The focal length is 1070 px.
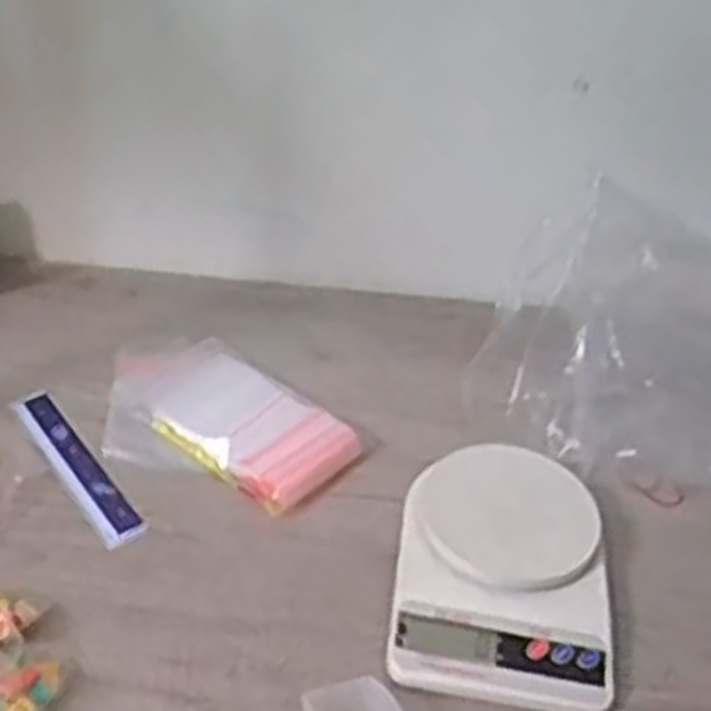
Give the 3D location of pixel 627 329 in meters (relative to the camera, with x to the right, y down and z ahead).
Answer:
(0.212, -0.021, 0.847)

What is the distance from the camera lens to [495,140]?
2.727 ft

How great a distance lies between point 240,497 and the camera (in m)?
0.737

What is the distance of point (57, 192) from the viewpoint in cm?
88.7

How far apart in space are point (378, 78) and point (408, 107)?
3.4 cm

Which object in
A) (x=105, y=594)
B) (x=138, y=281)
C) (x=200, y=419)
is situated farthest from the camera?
(x=138, y=281)

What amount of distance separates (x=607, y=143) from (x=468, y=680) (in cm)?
52.0

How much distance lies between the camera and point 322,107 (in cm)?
89.9

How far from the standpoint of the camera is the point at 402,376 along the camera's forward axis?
0.862 metres

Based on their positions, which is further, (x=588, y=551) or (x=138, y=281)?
(x=138, y=281)

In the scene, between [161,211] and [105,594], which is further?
[161,211]

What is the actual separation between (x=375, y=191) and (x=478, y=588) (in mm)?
395

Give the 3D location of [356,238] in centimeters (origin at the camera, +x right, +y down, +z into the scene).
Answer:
(0.1, -10.7, 97.8)

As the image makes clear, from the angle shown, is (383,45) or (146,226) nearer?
(383,45)

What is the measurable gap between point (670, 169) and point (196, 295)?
427 mm

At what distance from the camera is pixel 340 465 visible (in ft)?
2.473

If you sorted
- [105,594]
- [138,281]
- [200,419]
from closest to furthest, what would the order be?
[105,594] → [200,419] → [138,281]

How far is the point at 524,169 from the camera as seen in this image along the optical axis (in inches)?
33.04

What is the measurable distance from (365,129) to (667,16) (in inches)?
10.02

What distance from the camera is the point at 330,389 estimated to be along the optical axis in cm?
82.7

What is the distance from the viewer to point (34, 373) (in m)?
0.807

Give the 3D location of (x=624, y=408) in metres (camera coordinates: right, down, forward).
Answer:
(0.200, 0.039, 0.814)

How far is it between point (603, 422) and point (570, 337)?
0.078 m
